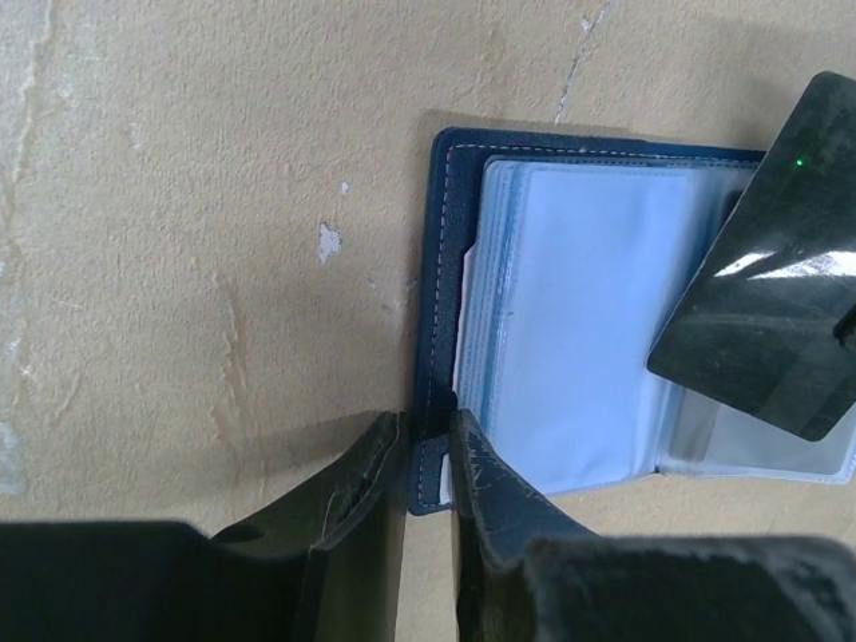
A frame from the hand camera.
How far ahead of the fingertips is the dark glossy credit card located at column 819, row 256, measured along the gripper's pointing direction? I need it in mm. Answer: The fingertips would draw level with the dark glossy credit card located at column 819, row 256 after a forward move of 28 mm.
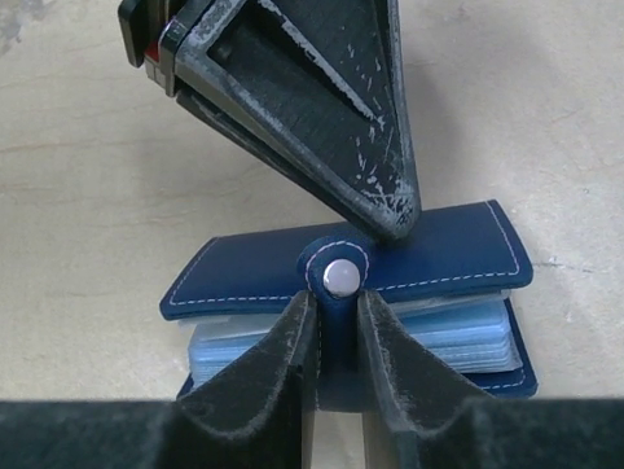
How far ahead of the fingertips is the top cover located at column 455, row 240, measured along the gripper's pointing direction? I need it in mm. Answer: The fingertips would draw level with the top cover located at column 455, row 240 after a forward move of 29 mm.
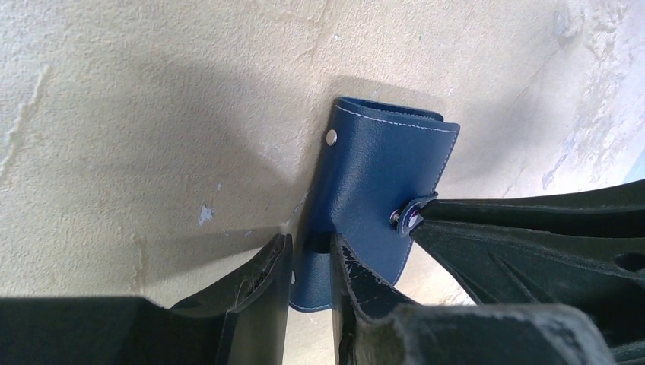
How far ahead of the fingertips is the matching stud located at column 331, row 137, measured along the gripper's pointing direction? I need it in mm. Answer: The fingertips would draw level with the matching stud located at column 331, row 137 after a forward move of 25 mm.
